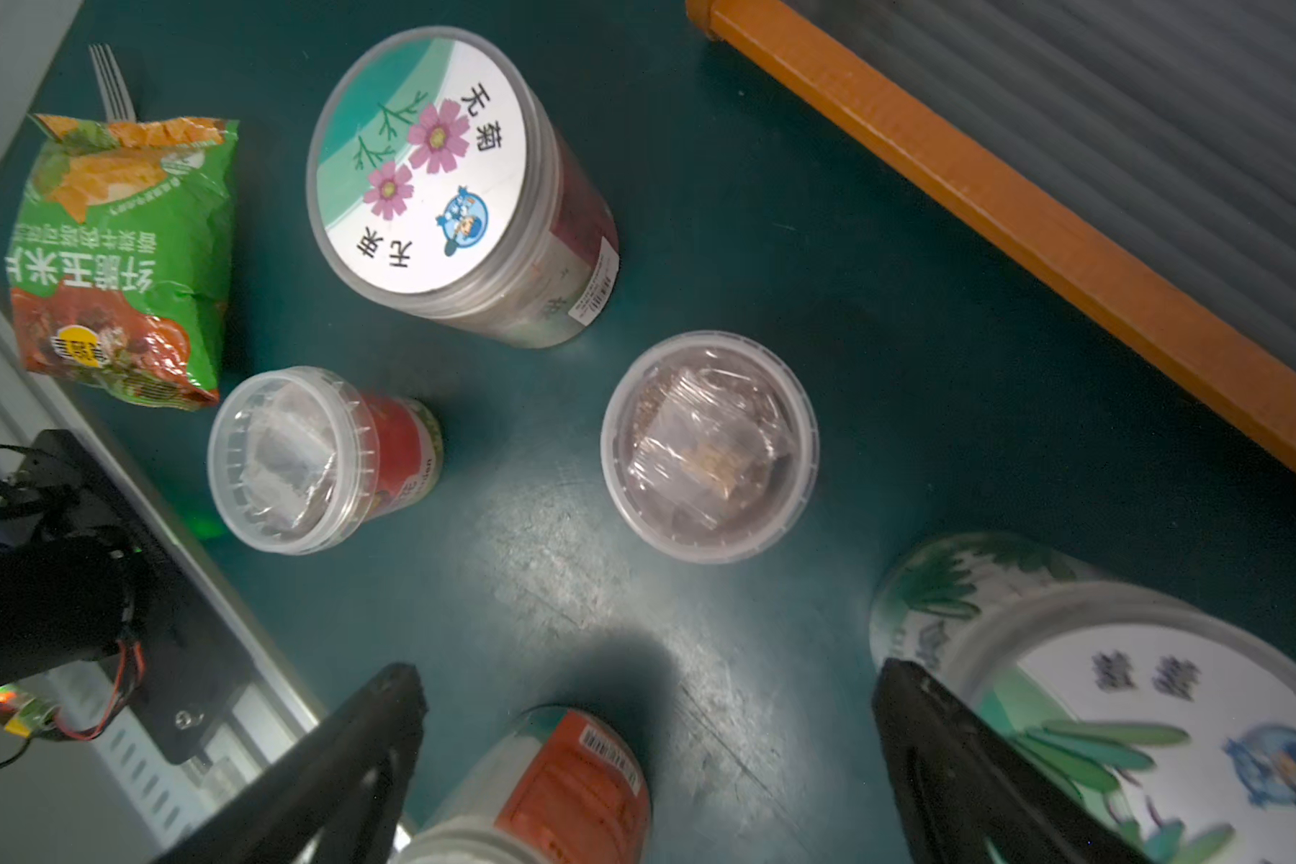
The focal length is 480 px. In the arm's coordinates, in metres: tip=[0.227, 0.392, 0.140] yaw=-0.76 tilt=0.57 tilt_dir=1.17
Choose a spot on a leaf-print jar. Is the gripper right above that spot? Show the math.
Leaf-print jar: pixel (1055, 675)
Where the gripper would land: (707, 561)
Gap right in the image ~ 0.089 m
Gap up in the image ~ -0.004 m
Image right, in the arm's axes = (cos(yaw), sin(yaw)) = (cos(-0.76), sin(-0.76)) = (0.725, -0.689)
Image up, in the arm's axes = (-sin(yaw), cos(yaw)) = (0.689, 0.725)
Move = gap right * image right + gap up * image up = 0.089 * (0.725, -0.689) + (-0.004) * (0.689, 0.725) = (0.062, -0.064) m
Goal = tip + move = (0.227, 0.392) + (0.062, -0.064) = (0.289, 0.328) m
Distance to move = sqrt(0.062**2 + (-0.064)**2) = 0.089 m
Lined up (within 0.02 m)? 0.089 >= 0.02, so no
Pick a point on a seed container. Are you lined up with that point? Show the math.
Seed container: pixel (709, 444)
Where the gripper would land: (707, 561)
Gap right in the image ~ 0.007 m
Gap up in the image ~ 0.048 m
Image right, in the arm's axes = (cos(yaw), sin(yaw)) = (cos(-0.76), sin(-0.76)) = (0.725, -0.689)
Image up, in the arm's axes = (-sin(yaw), cos(yaw)) = (0.689, 0.725)
Move = gap right * image right + gap up * image up = 0.007 * (0.725, -0.689) + 0.048 * (0.689, 0.725) = (0.038, 0.030) m
Goal = tip + move = (0.227, 0.392) + (0.038, 0.030) = (0.265, 0.422) m
Distance to move = sqrt(0.038**2 + 0.030**2) = 0.048 m
Lined up (within 0.02 m)? 0.048 >= 0.02, so no
